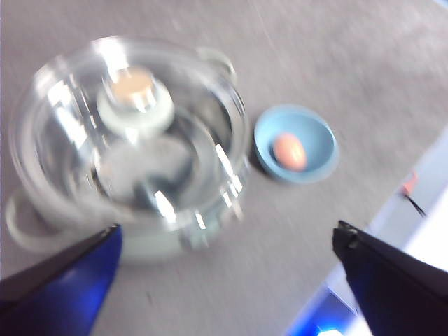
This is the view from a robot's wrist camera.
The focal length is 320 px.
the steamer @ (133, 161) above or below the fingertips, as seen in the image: above
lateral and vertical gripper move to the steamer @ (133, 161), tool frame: 13.3 centimeters left and 7.4 centimeters down
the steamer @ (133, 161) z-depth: 44.3 centimeters
